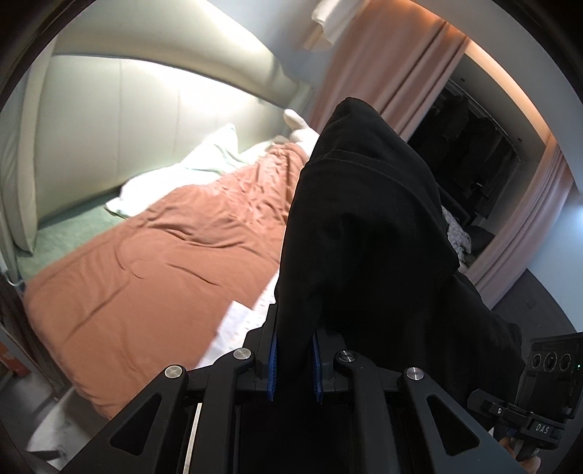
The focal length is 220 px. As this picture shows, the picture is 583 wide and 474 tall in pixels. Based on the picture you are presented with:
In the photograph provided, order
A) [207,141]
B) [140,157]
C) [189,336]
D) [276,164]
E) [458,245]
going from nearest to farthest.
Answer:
[189,336] < [140,157] < [207,141] < [276,164] < [458,245]

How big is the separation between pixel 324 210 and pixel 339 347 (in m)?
0.054

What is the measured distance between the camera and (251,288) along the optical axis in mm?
556

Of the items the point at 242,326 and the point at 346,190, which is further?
the point at 242,326

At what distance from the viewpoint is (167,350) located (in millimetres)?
317

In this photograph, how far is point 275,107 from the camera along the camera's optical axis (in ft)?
3.994

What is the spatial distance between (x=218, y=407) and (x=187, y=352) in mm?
358

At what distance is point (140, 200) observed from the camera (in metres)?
0.515

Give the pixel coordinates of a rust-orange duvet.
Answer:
[146, 263]

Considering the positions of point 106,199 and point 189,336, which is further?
point 106,199

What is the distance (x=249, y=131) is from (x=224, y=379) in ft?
3.992

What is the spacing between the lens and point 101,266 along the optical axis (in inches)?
13.55

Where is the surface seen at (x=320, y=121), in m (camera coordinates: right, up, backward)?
(0.219, 1.004, -1.483)

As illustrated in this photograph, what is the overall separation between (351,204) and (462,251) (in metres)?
2.461

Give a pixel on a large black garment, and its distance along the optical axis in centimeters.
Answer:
(368, 226), 8.7 centimeters

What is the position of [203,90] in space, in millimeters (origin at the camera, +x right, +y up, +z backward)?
(-314, 580, -593)

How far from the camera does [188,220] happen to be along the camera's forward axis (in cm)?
55.5

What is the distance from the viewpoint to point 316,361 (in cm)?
7.3

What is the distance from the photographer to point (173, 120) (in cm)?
54.3

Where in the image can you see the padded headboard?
[146, 109]
